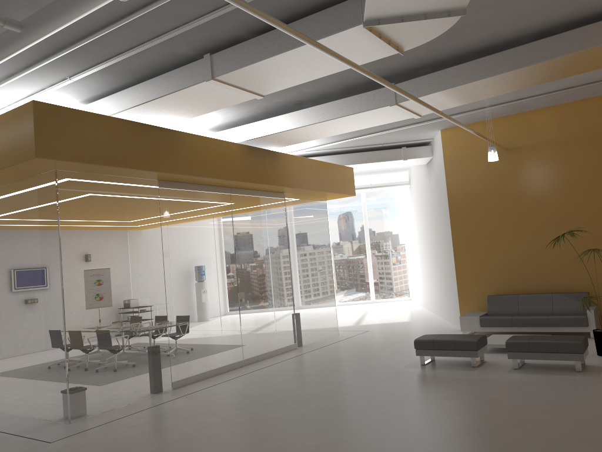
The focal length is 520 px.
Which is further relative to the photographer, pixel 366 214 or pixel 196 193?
pixel 366 214

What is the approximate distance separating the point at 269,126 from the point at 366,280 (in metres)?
11.7

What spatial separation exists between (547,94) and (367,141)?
13.4 ft

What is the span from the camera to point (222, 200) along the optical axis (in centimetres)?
951

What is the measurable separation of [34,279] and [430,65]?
6.35 m

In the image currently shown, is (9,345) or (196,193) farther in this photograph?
(196,193)

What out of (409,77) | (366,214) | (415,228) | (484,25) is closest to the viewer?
(484,25)

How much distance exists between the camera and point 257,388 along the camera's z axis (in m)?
7.70

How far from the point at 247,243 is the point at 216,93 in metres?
3.71

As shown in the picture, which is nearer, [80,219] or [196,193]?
[80,219]

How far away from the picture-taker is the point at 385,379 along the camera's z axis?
24.8 feet

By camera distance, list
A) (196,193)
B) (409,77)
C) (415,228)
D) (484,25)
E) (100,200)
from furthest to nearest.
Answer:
(415,228) → (196,193) → (409,77) → (100,200) → (484,25)

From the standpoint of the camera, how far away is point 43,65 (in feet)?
21.3

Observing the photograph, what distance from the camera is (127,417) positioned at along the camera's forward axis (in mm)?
6712

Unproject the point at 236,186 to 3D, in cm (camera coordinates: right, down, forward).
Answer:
(-120, -73, 962)

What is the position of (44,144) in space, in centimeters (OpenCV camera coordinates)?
(-308, -98, 625)

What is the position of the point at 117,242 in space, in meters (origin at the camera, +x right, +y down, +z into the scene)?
(-2.66, 0.23, 7.53)

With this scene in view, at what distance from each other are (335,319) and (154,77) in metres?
7.35

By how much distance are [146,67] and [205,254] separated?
337 cm

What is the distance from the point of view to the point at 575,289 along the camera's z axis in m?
10.3

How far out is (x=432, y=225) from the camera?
13.8 meters

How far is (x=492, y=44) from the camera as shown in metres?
7.06

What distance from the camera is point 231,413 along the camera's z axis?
6.49 meters
